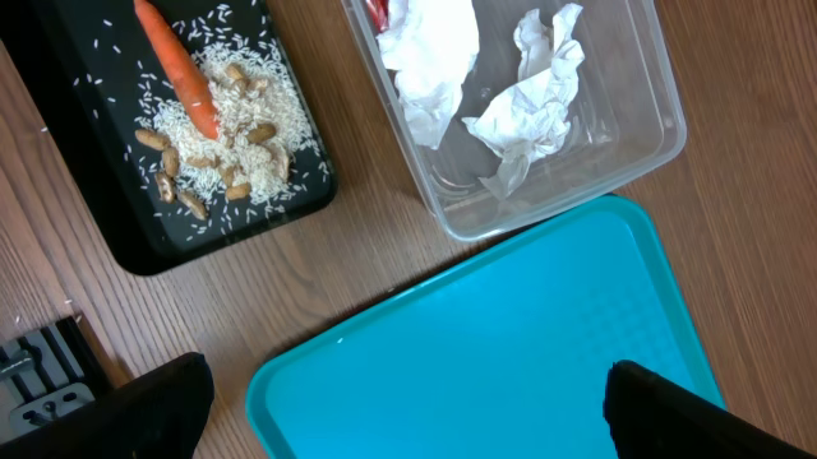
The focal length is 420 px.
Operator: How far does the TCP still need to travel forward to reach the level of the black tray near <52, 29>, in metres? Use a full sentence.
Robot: Along where the gripper points, the separation between its tips and the black tray near <52, 29> is 0.293 metres.
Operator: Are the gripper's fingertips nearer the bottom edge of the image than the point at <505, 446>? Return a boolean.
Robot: False.
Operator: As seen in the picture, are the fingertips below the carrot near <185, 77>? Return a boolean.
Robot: True.
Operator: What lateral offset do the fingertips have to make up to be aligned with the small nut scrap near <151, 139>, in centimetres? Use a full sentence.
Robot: Lining my fingers up with the small nut scrap near <151, 139> takes a sideways move of 21.5 centimetres left.
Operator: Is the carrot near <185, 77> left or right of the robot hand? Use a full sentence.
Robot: Relative to my fingers, the carrot near <185, 77> is on my left.
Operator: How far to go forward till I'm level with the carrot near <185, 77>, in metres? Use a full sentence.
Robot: In the gripper's forward direction, the gap from the tips to the carrot near <185, 77> measures 0.269 metres.
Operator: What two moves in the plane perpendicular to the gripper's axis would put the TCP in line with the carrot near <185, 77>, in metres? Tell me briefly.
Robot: Move the gripper 0.175 metres left and 0.039 metres up.
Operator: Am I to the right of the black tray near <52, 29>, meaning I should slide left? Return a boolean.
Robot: true
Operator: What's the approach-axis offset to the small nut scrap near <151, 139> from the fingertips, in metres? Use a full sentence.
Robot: Depth-wise, along the approach, the small nut scrap near <151, 139> lies in front of the fingers by 0.268 metres.
